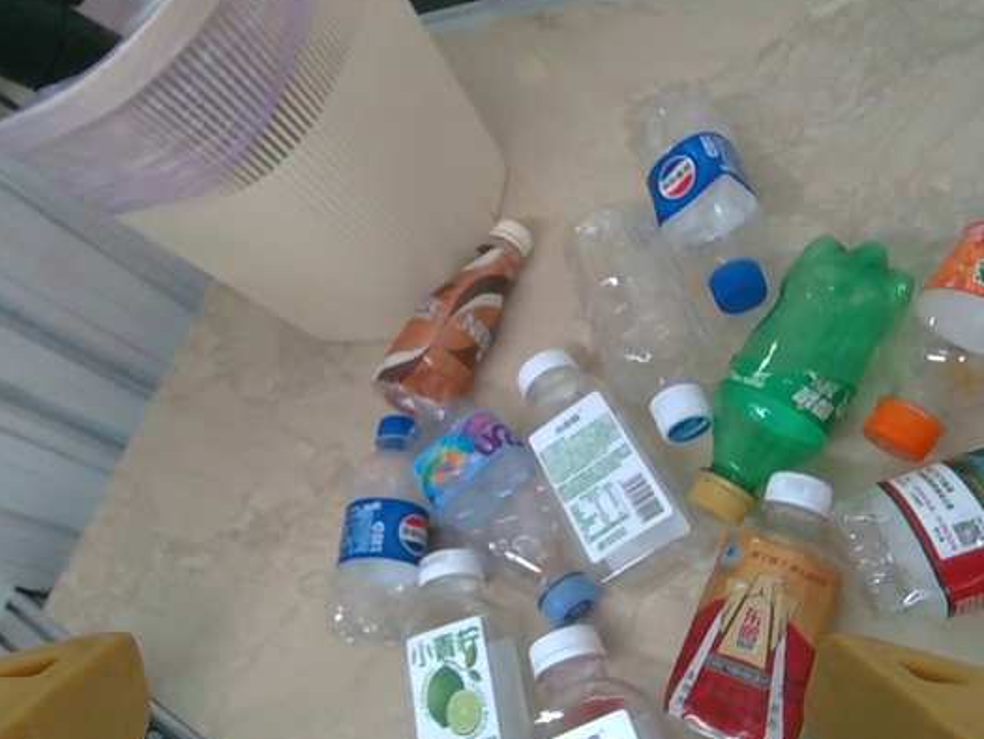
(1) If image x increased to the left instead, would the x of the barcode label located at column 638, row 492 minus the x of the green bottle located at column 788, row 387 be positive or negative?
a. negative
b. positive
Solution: b.
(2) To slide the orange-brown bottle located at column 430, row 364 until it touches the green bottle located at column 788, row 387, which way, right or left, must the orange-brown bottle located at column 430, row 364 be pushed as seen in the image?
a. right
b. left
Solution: a.
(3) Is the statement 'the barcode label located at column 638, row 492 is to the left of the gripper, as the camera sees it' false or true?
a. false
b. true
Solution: a.
